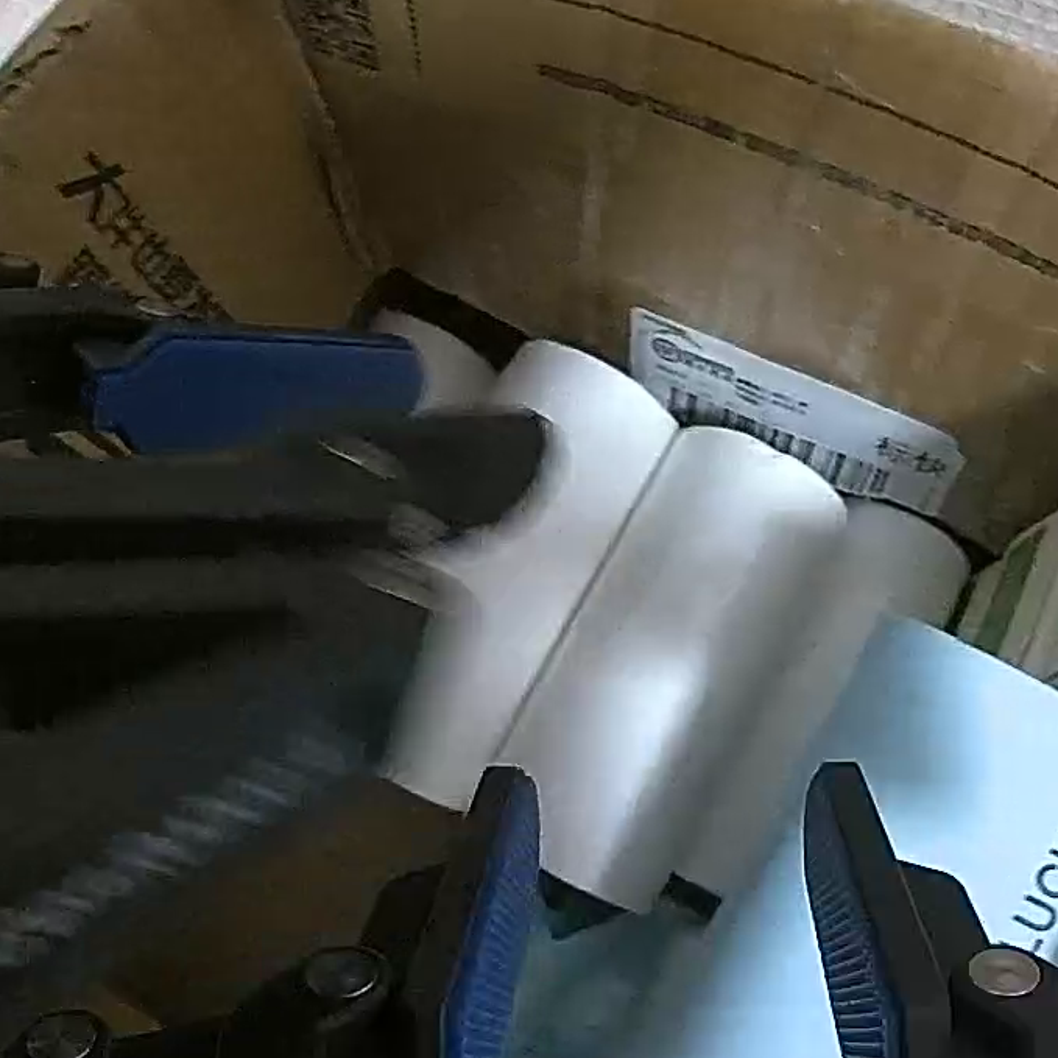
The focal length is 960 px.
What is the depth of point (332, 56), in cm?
16.5
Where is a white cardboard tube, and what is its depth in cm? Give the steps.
Location: (673, 650)
Opposite edges: (555, 872), (773, 450)
Apparent span = sqrt((773 - 555)**2 + (872 - 450)**2) = 475 px
True span ~ 9.8 cm
Depth = focal length * true span / apparent span = 960 * 9.8 / 475 = 19.8 cm
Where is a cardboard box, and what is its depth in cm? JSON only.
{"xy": [310, 80], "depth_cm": 17.3}
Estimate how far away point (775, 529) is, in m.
0.20
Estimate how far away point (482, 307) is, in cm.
22.1
